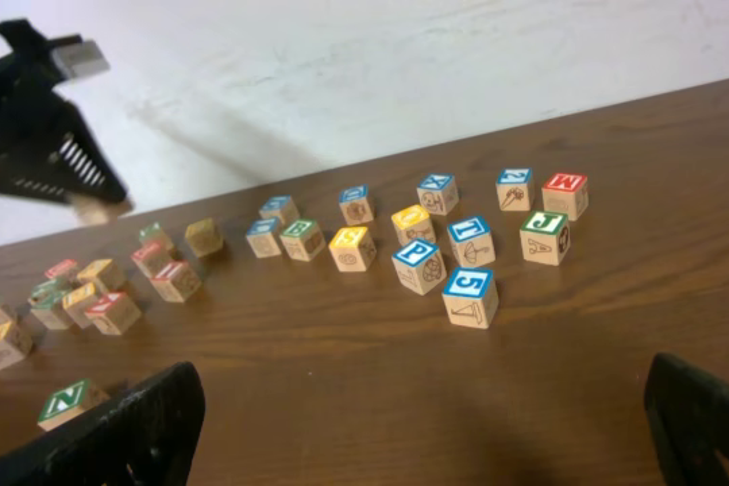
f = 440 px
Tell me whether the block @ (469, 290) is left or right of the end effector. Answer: Right
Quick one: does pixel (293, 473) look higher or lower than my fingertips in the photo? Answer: Lower
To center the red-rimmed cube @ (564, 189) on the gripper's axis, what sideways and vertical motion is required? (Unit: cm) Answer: 12.6 centimetres right / 4.5 centimetres down
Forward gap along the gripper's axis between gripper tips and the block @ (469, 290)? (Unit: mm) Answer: 190 millimetres
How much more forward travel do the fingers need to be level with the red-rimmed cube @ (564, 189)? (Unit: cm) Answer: 29.0 centimetres
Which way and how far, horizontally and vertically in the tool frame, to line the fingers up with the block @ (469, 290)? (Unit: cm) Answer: 3.6 centimetres right / 8.6 centimetres down
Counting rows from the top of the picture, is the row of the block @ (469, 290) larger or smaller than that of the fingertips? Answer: Smaller
